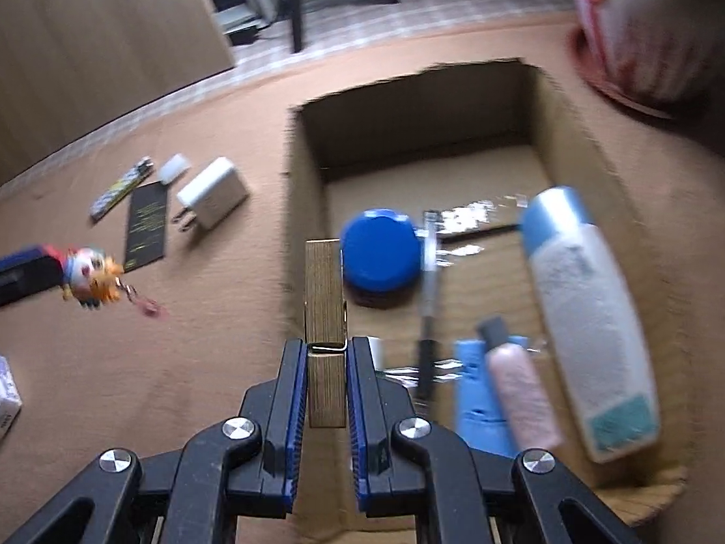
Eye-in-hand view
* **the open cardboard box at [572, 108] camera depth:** 0.192 meters
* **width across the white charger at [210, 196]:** 0.039 meters
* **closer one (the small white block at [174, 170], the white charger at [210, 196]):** the white charger
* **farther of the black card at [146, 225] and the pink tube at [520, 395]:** the black card
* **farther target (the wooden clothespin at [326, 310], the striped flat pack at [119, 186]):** the striped flat pack
